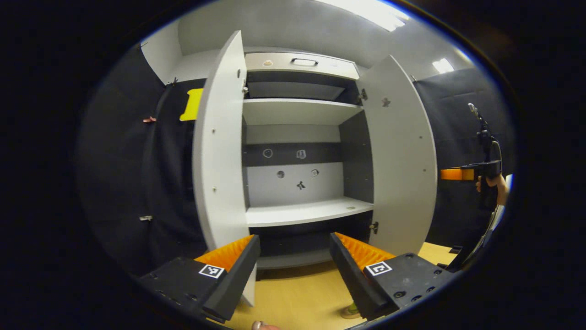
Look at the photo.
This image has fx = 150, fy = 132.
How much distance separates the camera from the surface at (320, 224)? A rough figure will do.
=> Approximately 73 cm.
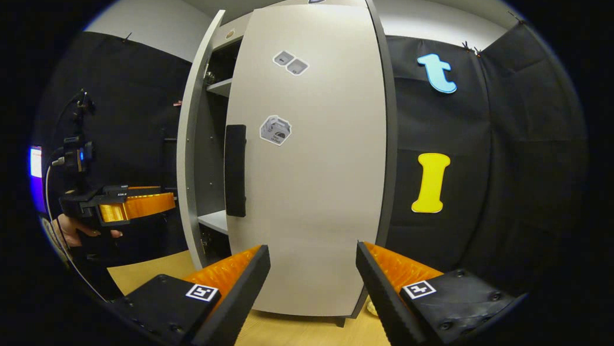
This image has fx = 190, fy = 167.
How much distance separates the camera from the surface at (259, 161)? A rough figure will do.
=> Approximately 25 cm.
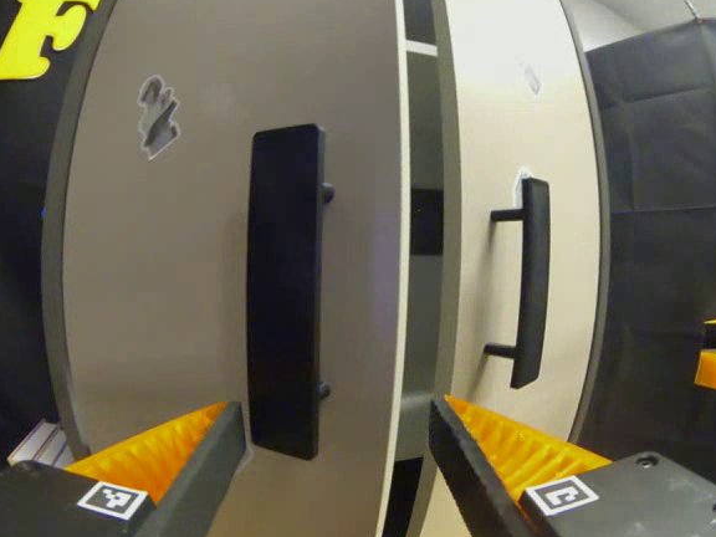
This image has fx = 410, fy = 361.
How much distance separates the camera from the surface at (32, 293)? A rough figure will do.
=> Approximately 62 cm.
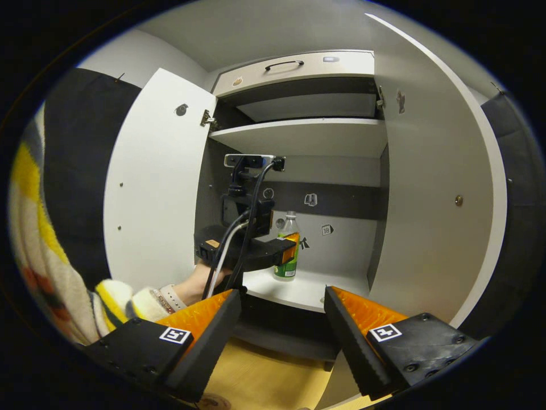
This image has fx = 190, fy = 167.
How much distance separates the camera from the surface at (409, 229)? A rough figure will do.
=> Approximately 19 cm.
